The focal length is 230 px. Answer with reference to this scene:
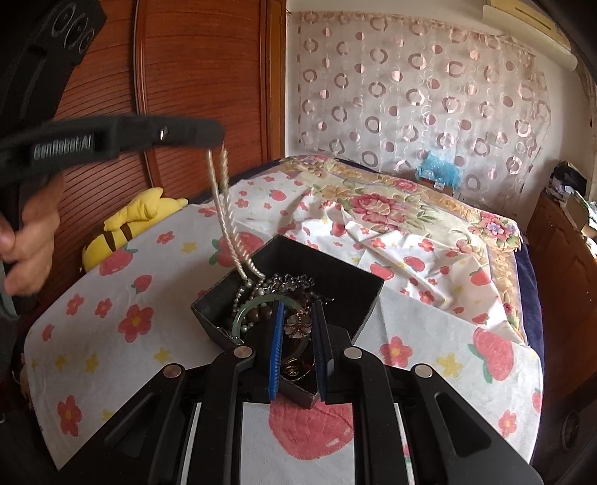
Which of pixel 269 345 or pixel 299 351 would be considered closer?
pixel 269 345

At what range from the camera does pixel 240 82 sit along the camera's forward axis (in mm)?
890

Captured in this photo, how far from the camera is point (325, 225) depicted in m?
0.801

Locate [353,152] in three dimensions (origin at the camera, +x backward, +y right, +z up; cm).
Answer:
(-190.5, 50.7, 90.1)

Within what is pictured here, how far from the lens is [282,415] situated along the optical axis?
0.159 metres

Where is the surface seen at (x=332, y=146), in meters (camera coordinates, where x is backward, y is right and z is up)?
(-1.985, 0.325, 0.982)

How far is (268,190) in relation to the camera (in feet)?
3.207

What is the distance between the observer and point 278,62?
159.4 cm

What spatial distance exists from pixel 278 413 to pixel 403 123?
200.0 centimetres

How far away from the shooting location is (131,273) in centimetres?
28.5

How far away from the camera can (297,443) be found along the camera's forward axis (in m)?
0.139

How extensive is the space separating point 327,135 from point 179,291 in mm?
2073

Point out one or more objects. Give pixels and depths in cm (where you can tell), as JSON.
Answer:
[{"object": "black open box", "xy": [347, 284], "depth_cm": 22.6}, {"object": "flower brooch", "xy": [296, 327]}, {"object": "cloth", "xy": [111, 299], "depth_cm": 24.4}, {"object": "necklace", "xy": [231, 220]}, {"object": "wooden wardrobe", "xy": [186, 75], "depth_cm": 64.5}, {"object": "yellow plush toy", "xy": [126, 228], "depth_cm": 52.6}]

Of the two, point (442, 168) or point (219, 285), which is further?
point (442, 168)

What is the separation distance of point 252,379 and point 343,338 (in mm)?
40

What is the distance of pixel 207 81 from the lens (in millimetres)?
745

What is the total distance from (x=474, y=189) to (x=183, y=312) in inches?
80.74
